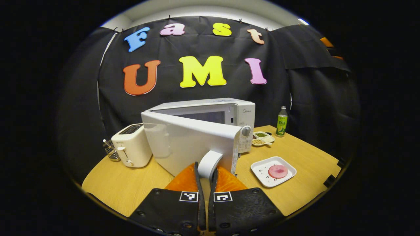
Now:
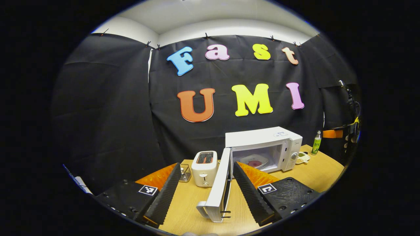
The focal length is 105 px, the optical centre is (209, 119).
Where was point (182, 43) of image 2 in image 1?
[144, 25]
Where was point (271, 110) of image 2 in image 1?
[224, 82]
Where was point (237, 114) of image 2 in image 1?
[182, 85]
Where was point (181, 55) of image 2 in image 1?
[137, 34]
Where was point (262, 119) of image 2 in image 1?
[213, 92]
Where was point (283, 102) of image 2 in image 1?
[240, 75]
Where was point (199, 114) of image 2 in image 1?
[141, 86]
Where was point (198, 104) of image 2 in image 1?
[141, 76]
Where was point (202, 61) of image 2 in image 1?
[155, 37]
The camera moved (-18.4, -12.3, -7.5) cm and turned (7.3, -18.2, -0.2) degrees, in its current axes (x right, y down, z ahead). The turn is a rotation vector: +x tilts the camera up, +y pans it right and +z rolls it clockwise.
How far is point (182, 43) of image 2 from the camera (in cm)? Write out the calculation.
Match in image 1: (144, 25)
Lens distortion: too large to triangulate
Depth ≈ 76.7 cm
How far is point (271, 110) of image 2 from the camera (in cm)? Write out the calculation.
Match in image 1: (224, 82)
Lens distortion: too large to triangulate
Depth ≈ 77.0 cm
